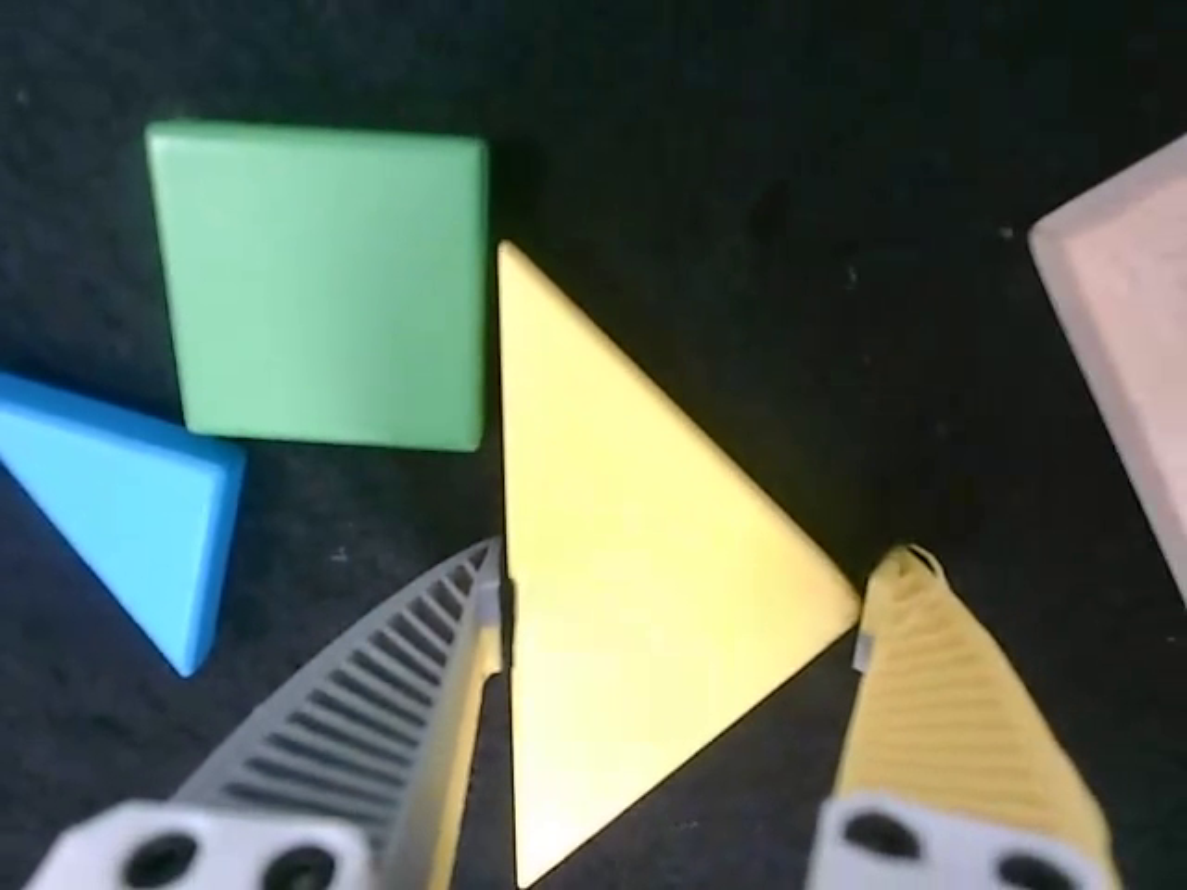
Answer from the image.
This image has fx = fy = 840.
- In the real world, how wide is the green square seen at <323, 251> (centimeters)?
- around 3.4 cm
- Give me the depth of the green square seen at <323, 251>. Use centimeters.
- around 8.9 cm
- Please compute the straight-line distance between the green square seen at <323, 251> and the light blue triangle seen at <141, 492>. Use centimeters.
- around 4.0 cm
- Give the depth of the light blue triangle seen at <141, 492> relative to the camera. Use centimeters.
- around 10.4 cm
